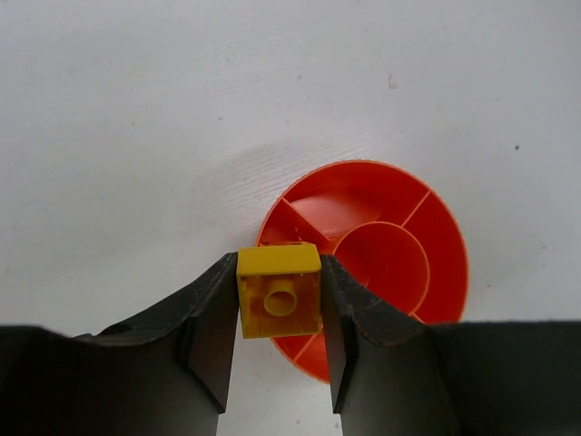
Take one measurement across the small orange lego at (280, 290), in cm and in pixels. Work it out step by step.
Actual size ~ 3.7 cm
Edge pixels: (277, 246), (283, 335)
Size in pixels = sqrt((283 - 277)**2 + (335 - 246)**2) = 89 px
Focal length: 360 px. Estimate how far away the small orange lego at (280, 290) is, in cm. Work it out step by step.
Distance = focal length * actual size / size in pixels = 360 * 3.7 / 89 = 15.0 cm
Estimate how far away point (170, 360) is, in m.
0.066
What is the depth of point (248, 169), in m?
0.328
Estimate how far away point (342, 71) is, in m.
0.353
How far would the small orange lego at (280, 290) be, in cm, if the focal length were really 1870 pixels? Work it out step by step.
Distance = focal length * actual size / size in pixels = 1870 * 3.7 / 89 = 77.7 cm
